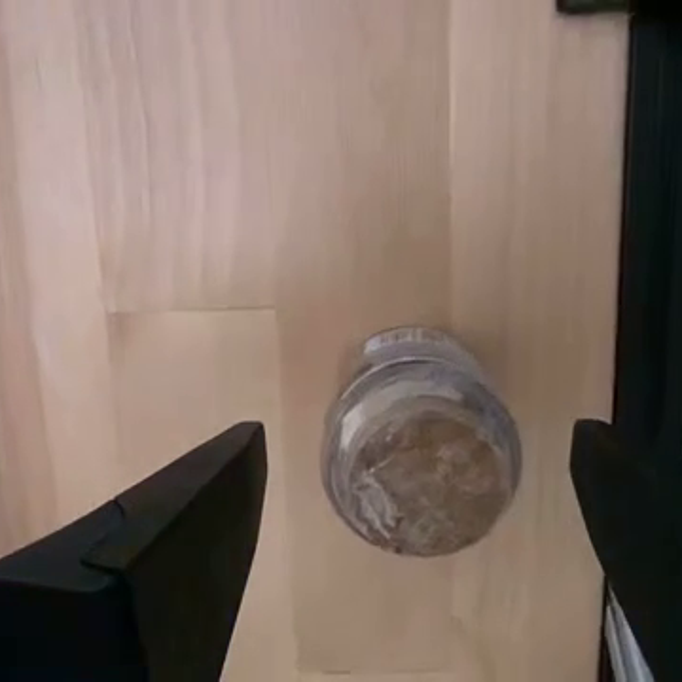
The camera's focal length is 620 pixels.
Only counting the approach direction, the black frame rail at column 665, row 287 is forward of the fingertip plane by 5.6 cm.
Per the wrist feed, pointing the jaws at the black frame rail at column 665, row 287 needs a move up.
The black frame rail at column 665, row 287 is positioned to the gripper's right.
